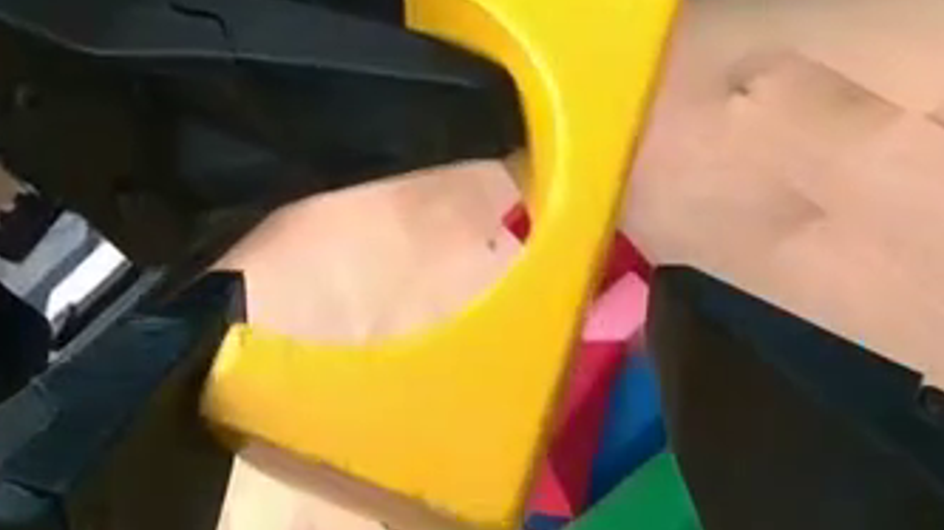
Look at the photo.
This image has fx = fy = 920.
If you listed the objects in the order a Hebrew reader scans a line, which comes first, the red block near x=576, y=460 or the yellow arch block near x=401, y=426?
the red block
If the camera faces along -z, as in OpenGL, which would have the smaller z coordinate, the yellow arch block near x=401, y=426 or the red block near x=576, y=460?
the red block
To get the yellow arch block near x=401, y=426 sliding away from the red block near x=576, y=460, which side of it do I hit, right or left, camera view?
right
